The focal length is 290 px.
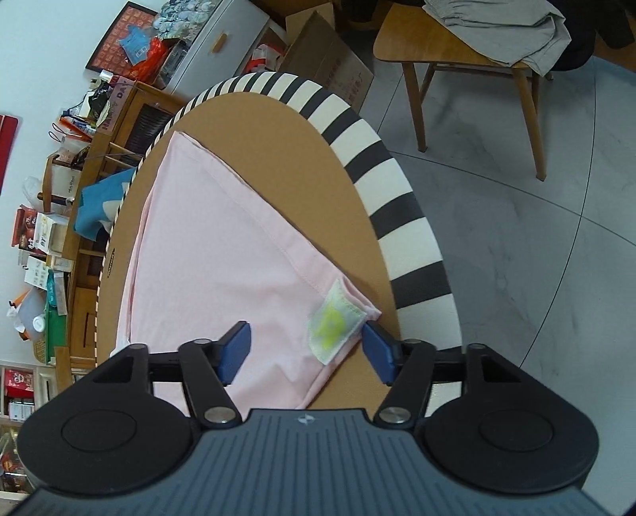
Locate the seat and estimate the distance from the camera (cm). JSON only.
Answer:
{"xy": [441, 41], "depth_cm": 44.2}

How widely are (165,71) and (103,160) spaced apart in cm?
39.6

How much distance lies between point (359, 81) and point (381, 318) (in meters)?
1.14

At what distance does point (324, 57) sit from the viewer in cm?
85.9

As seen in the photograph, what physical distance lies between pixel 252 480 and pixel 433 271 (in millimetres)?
124

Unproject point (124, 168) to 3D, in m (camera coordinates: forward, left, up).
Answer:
(0.775, 0.568, 0.271)

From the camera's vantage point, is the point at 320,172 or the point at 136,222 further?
the point at 136,222

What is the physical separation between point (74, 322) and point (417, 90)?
4.582 feet

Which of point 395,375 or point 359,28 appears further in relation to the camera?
point 359,28

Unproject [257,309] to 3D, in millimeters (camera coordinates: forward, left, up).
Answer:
(209, 34, -40)

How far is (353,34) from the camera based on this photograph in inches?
43.09

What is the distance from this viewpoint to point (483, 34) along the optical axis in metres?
0.37

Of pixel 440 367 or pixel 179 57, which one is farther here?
pixel 179 57

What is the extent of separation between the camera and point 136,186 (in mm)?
534

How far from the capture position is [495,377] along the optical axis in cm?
6.7

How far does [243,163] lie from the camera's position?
0.857 ft

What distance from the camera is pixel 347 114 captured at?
18.8 cm

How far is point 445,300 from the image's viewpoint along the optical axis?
0.421ft
